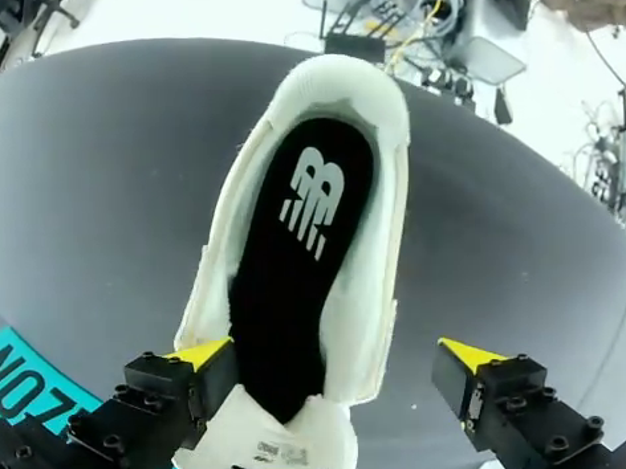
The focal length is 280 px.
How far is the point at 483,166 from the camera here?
0.637 feet

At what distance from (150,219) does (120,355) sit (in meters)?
0.148

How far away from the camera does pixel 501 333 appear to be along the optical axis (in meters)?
0.212

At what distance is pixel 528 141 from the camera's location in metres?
0.919

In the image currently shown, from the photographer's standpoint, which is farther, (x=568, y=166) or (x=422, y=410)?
(x=568, y=166)

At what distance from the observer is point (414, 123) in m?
0.191

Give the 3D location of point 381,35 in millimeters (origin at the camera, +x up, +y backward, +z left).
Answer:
(673, -745, -211)

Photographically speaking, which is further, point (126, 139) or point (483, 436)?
point (126, 139)

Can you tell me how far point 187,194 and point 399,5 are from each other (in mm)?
1001

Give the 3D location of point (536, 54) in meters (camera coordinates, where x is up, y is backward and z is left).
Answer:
(0.947, -0.858, -1.108)

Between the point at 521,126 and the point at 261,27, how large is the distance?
116.1 cm

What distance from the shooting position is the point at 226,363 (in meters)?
0.097

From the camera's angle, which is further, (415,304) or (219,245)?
(415,304)

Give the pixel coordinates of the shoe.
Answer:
(377, 221)

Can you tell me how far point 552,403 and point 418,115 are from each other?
0.662 ft

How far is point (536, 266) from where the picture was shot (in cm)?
20.5

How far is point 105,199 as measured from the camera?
0.195 metres

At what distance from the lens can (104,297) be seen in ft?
0.673
